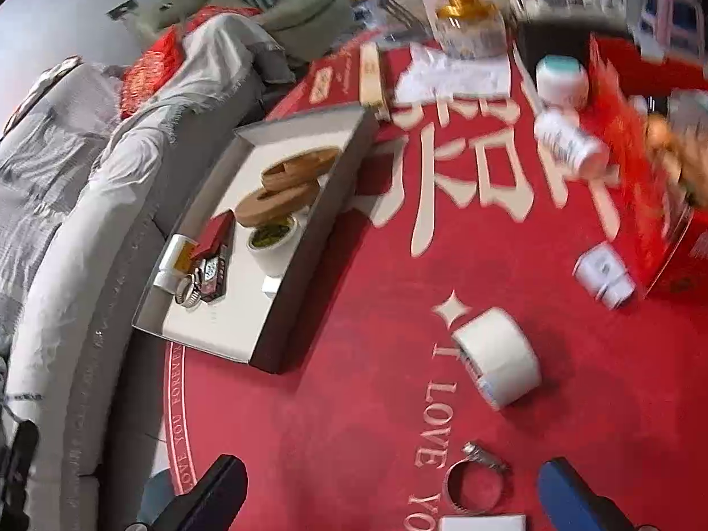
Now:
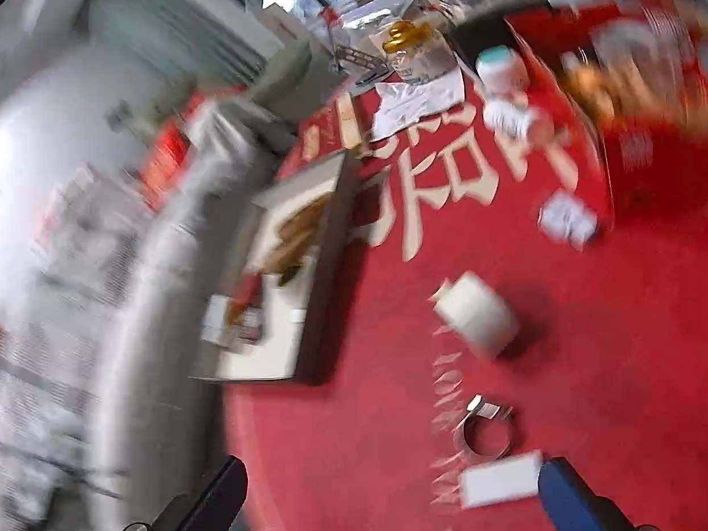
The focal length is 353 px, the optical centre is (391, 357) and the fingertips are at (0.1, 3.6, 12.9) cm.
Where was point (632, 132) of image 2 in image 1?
out of view
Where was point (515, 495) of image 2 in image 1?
out of view
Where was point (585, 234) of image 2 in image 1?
[619, 296]
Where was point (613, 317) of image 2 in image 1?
[627, 394]
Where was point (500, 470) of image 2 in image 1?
[483, 524]
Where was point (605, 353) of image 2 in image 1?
[613, 428]
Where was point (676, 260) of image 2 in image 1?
[695, 353]
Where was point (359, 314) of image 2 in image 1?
[345, 300]
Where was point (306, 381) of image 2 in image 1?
[271, 364]
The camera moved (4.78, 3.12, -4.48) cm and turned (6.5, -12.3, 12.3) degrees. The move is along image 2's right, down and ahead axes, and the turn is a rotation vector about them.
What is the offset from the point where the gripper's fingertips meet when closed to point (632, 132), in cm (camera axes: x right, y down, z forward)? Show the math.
Match in image 1: out of view, so can't triangulate
Depth ≈ 13.7 cm
Right of the camera ≈ 14.1 cm
Down from the camera ≈ -13.2 cm
From the fingertips = (right, down, depth) − fingertips = (14.1, -13.2, 13.7) − (0.1, 3.6, 12.9) = (14.0, -16.8, 0.8) cm
Would the fingertips close on that exact spot? no
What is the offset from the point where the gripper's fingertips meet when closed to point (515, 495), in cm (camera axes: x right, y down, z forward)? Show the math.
Match in image 1: out of view, so can't triangulate
Depth ≈ 19.4 cm
Right of the camera ≈ 7.6 cm
Down from the camera ≈ 8.4 cm
From the fingertips = (right, down, depth) − fingertips = (7.6, 8.4, 19.4) − (0.1, 3.6, 12.9) = (7.5, 4.8, 6.5) cm
Would the fingertips close on that exact spot? no
